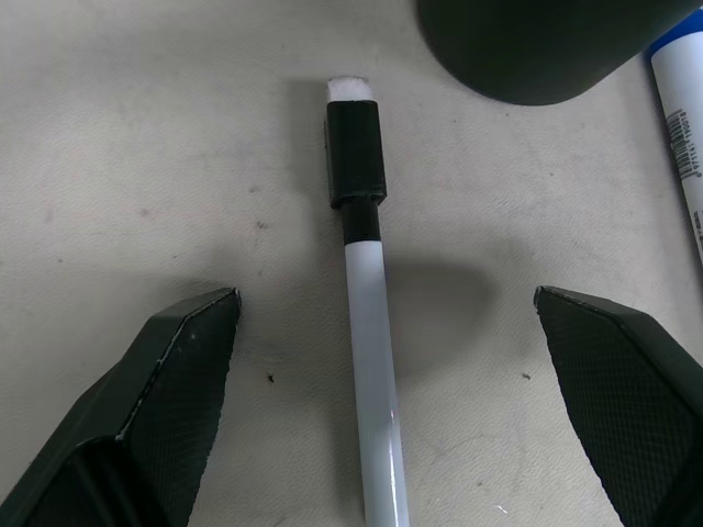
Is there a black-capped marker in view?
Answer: yep
